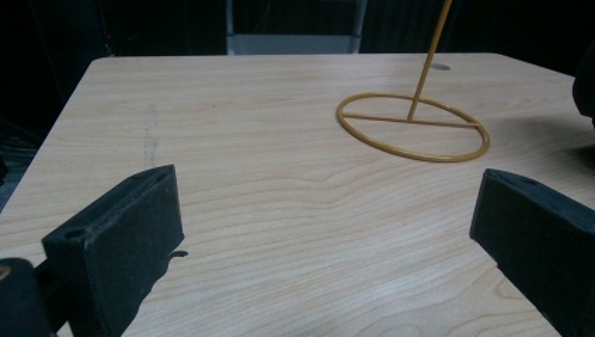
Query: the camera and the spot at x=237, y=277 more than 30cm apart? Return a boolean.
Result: false
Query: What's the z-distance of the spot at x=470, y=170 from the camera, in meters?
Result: 0.263m
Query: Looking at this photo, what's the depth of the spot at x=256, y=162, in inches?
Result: 9.8in
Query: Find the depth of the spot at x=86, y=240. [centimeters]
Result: 5.5cm
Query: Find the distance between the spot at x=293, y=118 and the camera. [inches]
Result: 12.6in
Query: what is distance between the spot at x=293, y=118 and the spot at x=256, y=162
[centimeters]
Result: 9.2cm
